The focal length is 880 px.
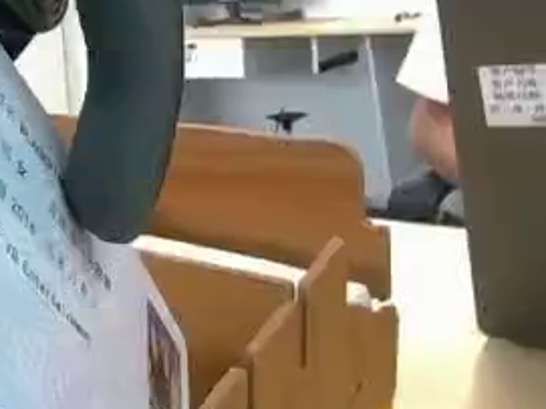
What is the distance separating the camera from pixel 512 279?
43.0cm

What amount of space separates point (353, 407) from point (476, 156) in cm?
16.8

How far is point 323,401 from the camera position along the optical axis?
0.803 feet

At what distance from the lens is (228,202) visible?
0.969 ft

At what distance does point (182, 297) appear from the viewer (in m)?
0.255

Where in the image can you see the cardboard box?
(281, 317)

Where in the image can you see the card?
(57, 383)

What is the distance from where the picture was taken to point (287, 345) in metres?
0.225

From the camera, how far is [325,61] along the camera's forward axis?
3.092 metres

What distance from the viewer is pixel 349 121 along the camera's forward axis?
3289 millimetres

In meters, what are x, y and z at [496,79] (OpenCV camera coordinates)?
(0.088, -0.051, 0.370)

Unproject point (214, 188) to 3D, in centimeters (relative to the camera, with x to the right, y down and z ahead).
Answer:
(-2.0, -0.6, 29.7)

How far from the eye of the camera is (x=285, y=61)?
3.295 m
